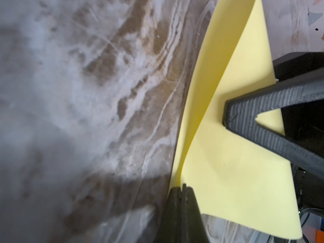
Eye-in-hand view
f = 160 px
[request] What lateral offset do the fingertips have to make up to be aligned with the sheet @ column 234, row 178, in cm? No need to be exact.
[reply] right 3
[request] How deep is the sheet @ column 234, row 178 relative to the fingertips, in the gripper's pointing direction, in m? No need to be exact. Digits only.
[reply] 0.01
